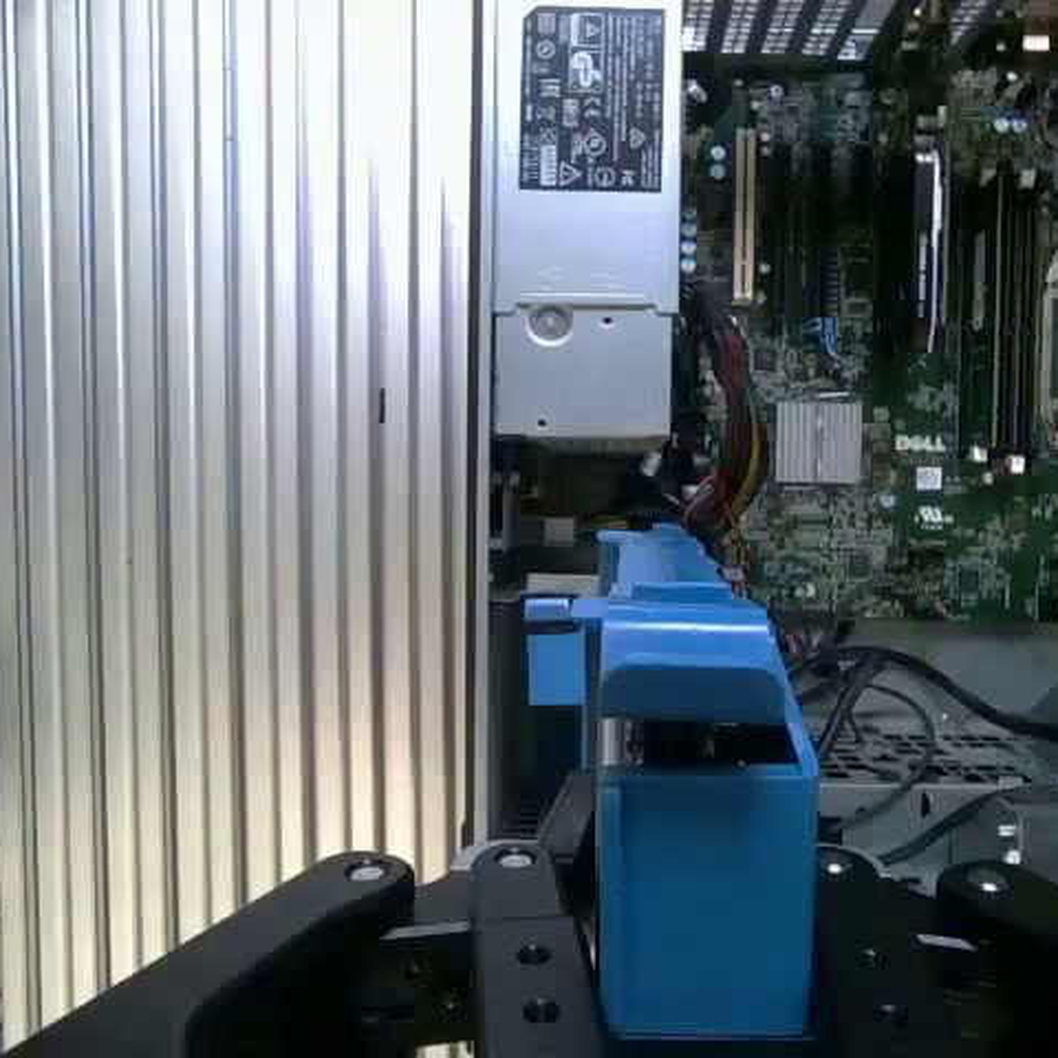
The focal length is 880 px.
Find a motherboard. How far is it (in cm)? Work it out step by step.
Location: (1019, 373)
Edges: (983, 618), (989, 69)
Apparent size = √((989 − 983)² + (618 − 69)²) = 549 px
Physical size ≈ 27.8 cm
Distance from the camera = focal length × physical size ÷ apparent size = 880 × 27.8 ÷ 549 = 44.6 cm
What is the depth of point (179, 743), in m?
0.47
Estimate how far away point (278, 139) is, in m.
0.47
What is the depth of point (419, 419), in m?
0.47
